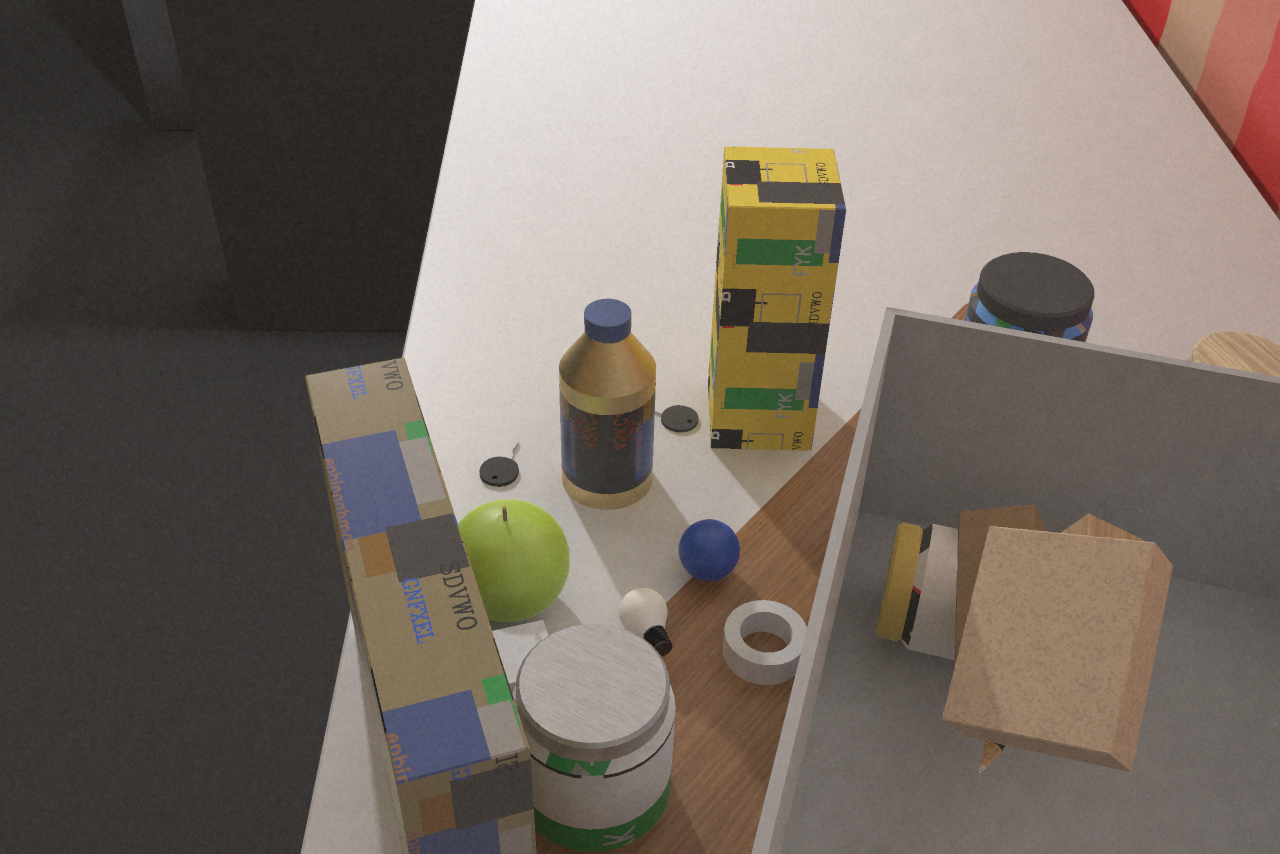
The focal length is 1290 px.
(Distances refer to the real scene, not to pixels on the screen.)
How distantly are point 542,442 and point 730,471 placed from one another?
13.8cm

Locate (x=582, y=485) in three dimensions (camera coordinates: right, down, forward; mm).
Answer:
(-39, 40, 876)

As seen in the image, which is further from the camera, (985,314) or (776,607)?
(985,314)

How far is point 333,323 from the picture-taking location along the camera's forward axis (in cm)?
213.1

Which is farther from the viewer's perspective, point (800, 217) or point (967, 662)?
point (800, 217)

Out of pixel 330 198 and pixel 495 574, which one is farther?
pixel 330 198

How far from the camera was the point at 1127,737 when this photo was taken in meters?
0.60

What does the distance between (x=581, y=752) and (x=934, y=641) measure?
238 mm

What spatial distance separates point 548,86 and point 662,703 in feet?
2.87

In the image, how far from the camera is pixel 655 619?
30.77 inches

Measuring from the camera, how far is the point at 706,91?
4.451ft

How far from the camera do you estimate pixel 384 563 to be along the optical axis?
0.57 meters

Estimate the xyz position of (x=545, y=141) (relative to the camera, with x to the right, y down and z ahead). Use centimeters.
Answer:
(-9.3, -28.2, 127.0)

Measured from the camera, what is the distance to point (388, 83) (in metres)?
1.85

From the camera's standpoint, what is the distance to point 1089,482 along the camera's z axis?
81.3cm

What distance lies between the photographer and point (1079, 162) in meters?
1.26

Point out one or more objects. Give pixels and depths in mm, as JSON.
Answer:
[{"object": "box", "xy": [773, 295], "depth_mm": 844}]

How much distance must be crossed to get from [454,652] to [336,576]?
1.25 metres
